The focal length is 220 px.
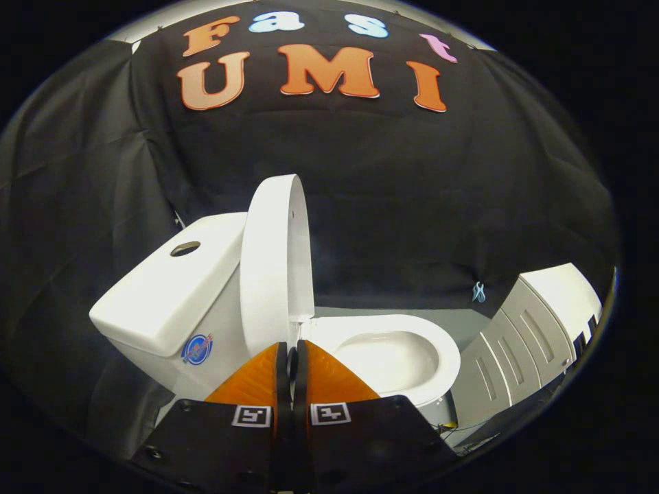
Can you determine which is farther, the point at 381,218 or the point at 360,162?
the point at 381,218

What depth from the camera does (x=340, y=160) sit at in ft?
2.74

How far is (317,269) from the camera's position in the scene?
1.14 metres

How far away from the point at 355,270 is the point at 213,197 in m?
0.81

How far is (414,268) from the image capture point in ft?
3.75

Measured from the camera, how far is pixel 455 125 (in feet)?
2.51

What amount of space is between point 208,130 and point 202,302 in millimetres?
886

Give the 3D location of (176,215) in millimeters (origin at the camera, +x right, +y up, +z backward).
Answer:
(-698, 177, -856)

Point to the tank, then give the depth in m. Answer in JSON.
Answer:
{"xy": [169, 289], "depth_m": 0.205}

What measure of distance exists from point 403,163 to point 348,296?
0.84 meters

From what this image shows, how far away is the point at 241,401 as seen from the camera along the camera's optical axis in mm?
67

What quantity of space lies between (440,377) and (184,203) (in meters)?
1.23

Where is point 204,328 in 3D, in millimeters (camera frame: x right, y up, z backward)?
(-145, -112, -221)

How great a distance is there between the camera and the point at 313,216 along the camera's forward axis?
0.97 meters

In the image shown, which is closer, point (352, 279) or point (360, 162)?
point (360, 162)

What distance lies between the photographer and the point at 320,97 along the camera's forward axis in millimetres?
685

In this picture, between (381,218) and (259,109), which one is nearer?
(259,109)

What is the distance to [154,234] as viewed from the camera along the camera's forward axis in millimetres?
741
